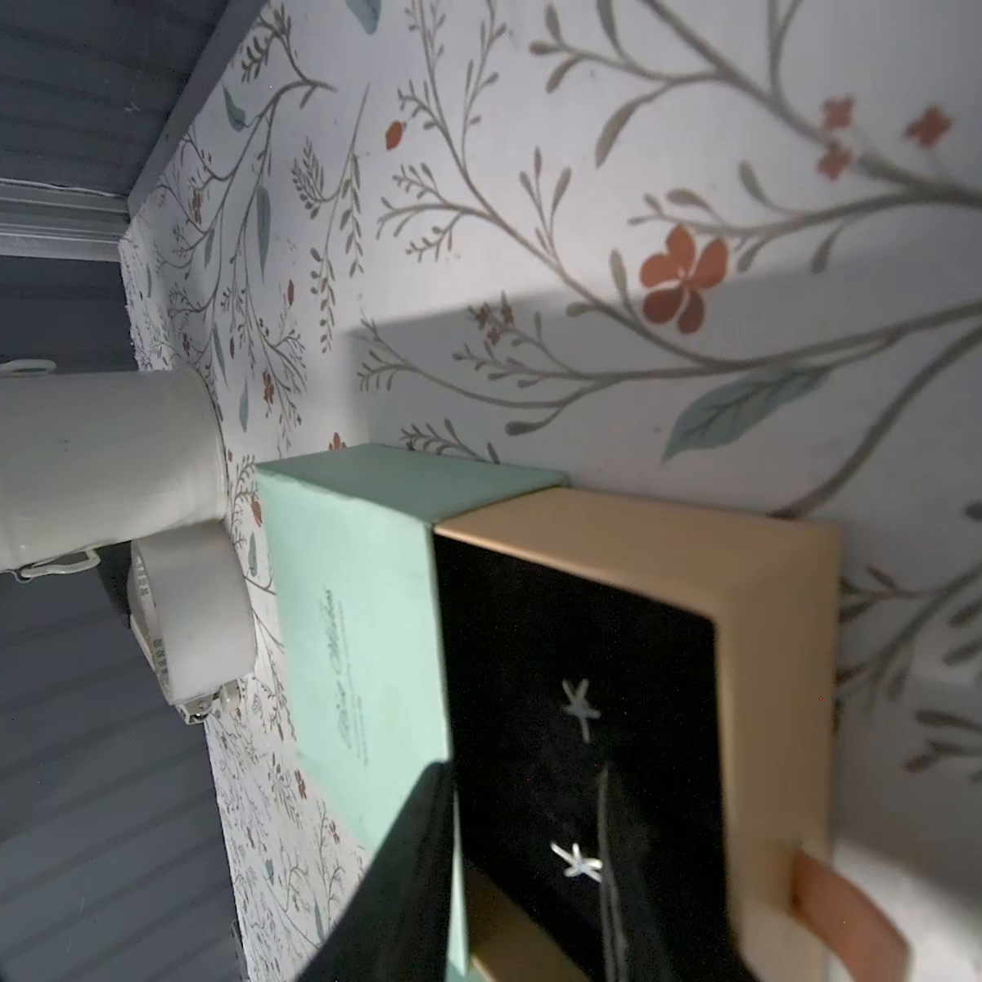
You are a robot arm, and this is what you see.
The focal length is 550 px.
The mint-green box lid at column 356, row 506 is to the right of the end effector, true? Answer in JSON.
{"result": false}

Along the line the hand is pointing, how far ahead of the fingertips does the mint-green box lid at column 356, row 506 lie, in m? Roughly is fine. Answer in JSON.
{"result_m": 0.04}

